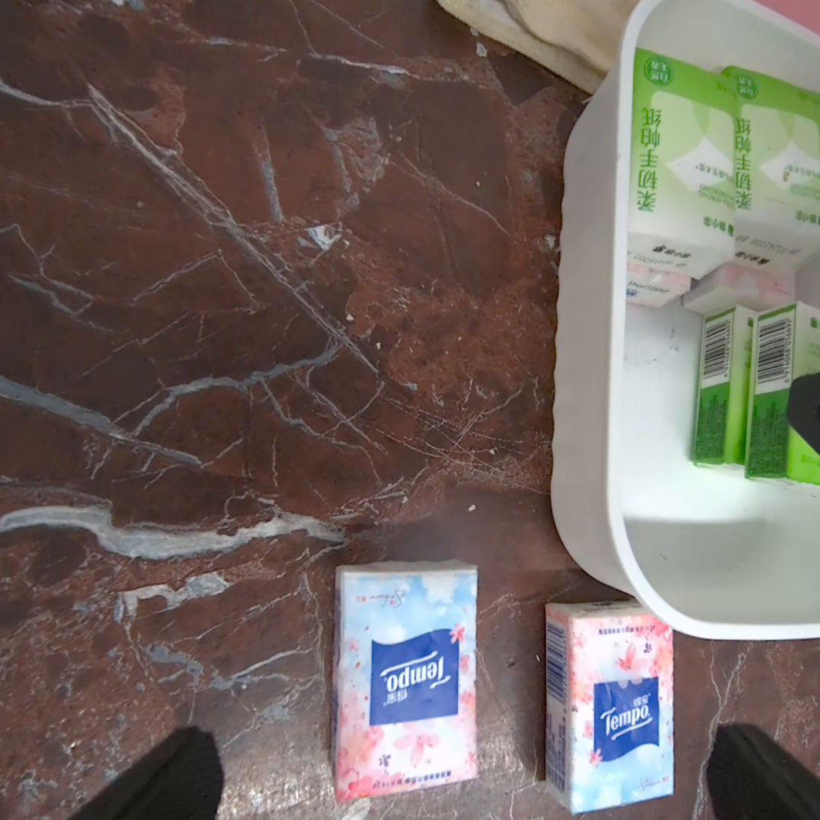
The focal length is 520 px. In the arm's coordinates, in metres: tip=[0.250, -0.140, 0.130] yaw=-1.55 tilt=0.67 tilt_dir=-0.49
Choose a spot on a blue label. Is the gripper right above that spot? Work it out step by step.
Blue label: at (416, 668)
Spot straight below the gripper: (368, 642)
Error right in the image ≈ 0.018 m
Error up in the image ≈ -0.009 m
Image right, in the arm's axes = (cos(yaw), sin(yaw)) = (cos(-1.55), sin(-1.55)) = (0.021, -1.000)
Image up, in the arm's axes = (-sin(yaw), cos(yaw)) = (1.000, 0.021)
Move = error right × image right + error up × image up = 0.018 × (0.021, -1.000) + (-0.009) × (1.000, 0.021) = (-0.009, -0.018) m
New position = tip + move = (0.250, -0.140) + (-0.009, -0.018) = (0.241, -0.158) m
Length of the move = √((-0.009)² + (-0.018)²) = 0.02012 m
Lined up (within 0.02 m)? 0.02012 ≥ 0.02, so no
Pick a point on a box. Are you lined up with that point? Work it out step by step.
Box: at (612, 748)
Spot straight below the gripper: (368, 642)
Error right in the image ≈ 0.102 m
Error up in the image ≈ -0.048 m
Image right, in the arm's axes = (cos(yaw), sin(yaw)) = (cos(-1.55), sin(-1.55)) = (0.021, -1.000)
Image up, in the arm's axes = (-sin(yaw), cos(yaw)) = (1.000, 0.021)
Move = error right × image right + error up × image up = 0.102 × (0.021, -1.000) + (-0.048) × (1.000, 0.021) = (-0.046, -0.103) m
New position = tip + move = (0.250, -0.140) + (-0.046, -0.103) = (0.204, -0.243) m
Length of the move = √((-0.046)² + (-0.103)²) = 0.113 m
Lined up (within 0.02 m)? 0.113 ≥ 0.02, so no
